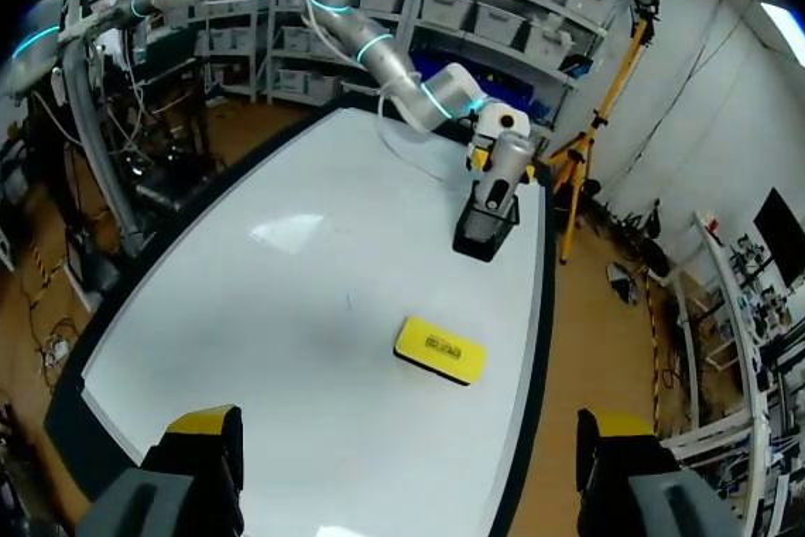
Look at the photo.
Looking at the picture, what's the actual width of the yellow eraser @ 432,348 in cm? 5.1 cm
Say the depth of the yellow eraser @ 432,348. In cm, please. 35.2 cm
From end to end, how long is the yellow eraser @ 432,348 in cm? 10.9 cm
